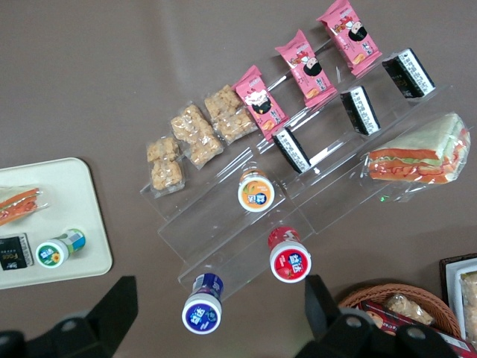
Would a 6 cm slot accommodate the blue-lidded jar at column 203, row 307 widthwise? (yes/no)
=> yes
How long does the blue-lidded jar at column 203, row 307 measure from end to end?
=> 9.3 cm
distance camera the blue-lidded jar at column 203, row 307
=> 39.7 cm
